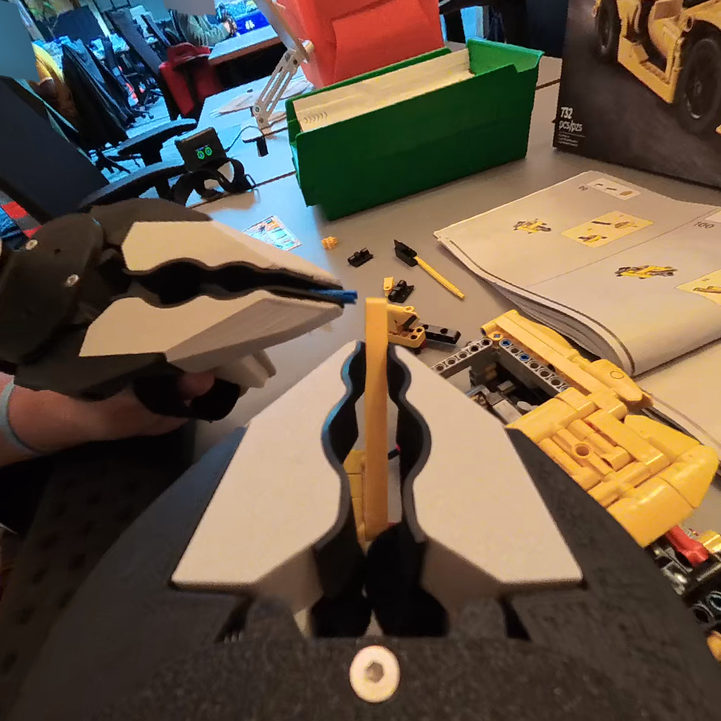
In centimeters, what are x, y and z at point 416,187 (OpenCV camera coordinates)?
(7.2, -21.2, 52.6)

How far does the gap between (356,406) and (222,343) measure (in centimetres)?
11.6

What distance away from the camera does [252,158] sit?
2.764ft

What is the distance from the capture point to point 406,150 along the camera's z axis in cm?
49.1

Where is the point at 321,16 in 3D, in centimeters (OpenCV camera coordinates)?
(-7.3, -66.8, 86.5)

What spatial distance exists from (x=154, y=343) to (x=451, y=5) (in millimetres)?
1097

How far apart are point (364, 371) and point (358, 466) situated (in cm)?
4.4

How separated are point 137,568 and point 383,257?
0.398 meters

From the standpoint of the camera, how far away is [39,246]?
19.7 cm

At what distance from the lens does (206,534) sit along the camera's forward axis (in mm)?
70

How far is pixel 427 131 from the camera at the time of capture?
0.479m

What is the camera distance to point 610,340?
9.17 inches

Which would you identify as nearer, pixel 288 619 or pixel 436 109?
pixel 288 619

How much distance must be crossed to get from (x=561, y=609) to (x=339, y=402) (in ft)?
0.209

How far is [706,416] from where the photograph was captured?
20.4 centimetres

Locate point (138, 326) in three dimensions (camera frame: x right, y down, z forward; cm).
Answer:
(-8.2, -1.2, 15.9)

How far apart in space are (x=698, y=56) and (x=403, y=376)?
0.433m

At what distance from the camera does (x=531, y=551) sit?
0.064 meters

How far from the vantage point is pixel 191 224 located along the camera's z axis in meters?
0.175
